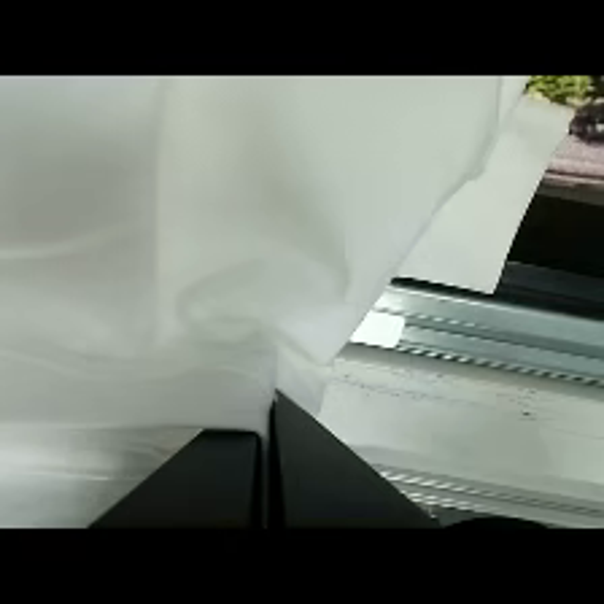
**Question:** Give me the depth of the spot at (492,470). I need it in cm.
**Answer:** 39.0 centimeters

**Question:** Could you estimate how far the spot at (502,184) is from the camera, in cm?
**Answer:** 28.7 centimeters

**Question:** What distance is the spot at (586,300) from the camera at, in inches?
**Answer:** 13.1 inches

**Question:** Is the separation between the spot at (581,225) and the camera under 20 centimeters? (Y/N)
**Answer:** N

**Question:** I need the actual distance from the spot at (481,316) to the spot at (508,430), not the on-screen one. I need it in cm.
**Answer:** 8.0 centimeters

